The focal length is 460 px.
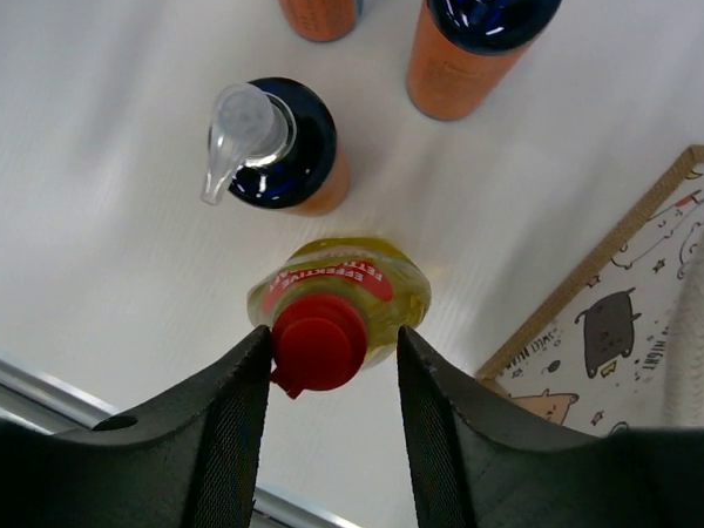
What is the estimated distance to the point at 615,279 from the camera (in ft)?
0.965

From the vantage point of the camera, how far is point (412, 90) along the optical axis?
0.979 ft

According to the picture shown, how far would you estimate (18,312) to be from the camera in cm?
34.4

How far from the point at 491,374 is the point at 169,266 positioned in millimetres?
246

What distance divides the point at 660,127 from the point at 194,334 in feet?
1.175

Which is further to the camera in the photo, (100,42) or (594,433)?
(100,42)

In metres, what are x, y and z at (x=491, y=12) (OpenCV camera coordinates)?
(0.054, -0.097, 0.179)

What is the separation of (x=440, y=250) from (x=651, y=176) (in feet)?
0.498

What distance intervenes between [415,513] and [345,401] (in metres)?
0.250

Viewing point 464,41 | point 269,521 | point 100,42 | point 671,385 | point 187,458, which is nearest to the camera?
point 187,458

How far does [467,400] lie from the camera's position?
88mm

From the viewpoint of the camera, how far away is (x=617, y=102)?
1.024ft

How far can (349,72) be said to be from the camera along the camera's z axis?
31.9 centimetres

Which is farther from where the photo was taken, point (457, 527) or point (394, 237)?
point (394, 237)

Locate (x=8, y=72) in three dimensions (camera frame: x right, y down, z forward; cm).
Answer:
(-25.1, -14.0, 33.0)

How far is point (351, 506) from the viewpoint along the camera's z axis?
1.131ft

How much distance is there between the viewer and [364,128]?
1.055 ft

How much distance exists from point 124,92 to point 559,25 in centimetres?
30.5

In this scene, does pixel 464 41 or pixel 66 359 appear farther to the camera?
pixel 66 359

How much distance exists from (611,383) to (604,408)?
16mm

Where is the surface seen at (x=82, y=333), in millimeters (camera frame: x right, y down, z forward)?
(-205, 53, 343)

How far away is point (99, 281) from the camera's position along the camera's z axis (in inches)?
13.36

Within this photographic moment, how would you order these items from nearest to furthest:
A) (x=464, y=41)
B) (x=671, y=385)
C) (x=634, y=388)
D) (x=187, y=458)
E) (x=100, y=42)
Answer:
1. (x=187, y=458)
2. (x=671, y=385)
3. (x=464, y=41)
4. (x=634, y=388)
5. (x=100, y=42)
